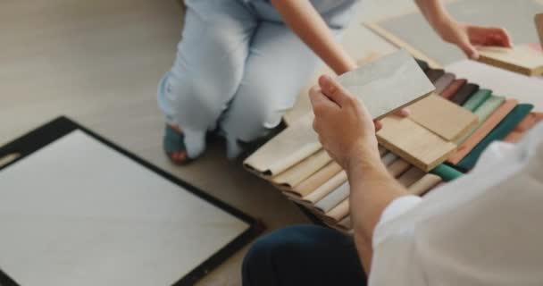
For a two-finger grasp, how wide is the wood veneer sample located at column 388, row 83? Tell me briefly. Answer: 0.09 m, roughly.
Hey, which is nearer the camera, the sandal or the wood veneer sample located at column 388, row 83? Answer in a sentence. Answer: The nearer one is the wood veneer sample.
How far is it from the green fabric sample located at column 497, row 134 over to the wood veneer sample located at column 388, row 83? Tell me briefly. Answer: Roughly 0.23 m in a straight line.
